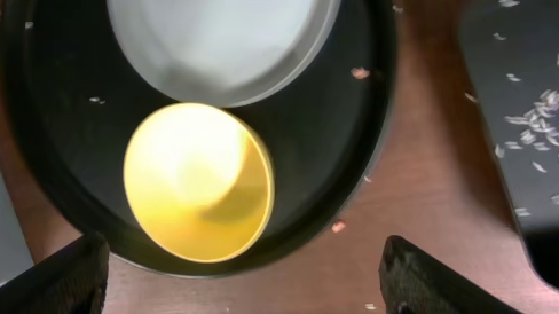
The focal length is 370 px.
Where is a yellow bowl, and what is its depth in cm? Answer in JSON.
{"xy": [197, 171], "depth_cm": 31.2}
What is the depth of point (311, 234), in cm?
28.3
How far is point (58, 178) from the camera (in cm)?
37.3
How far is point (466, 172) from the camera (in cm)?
25.7
